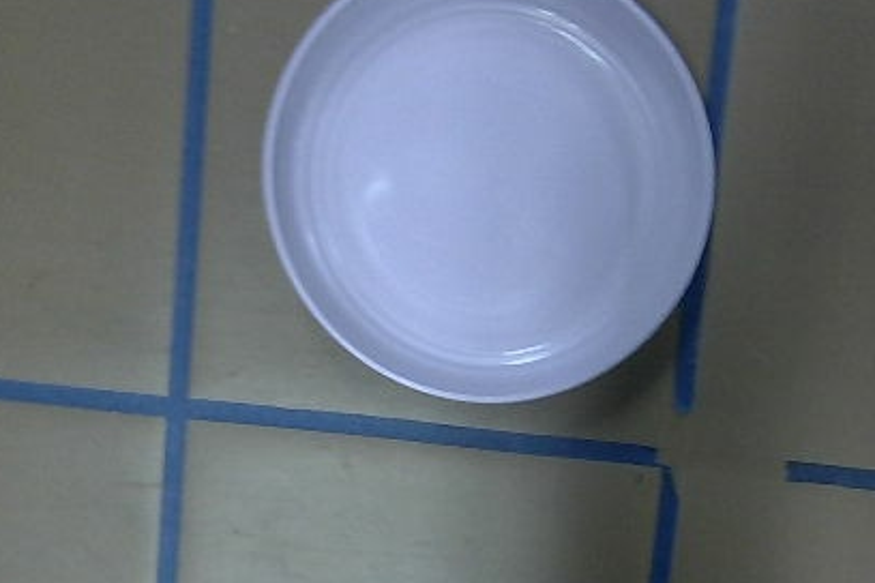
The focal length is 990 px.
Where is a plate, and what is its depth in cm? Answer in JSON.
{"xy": [487, 157], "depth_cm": 46.3}
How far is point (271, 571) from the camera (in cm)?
49.1
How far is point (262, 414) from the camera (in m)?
0.481
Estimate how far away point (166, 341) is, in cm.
47.5
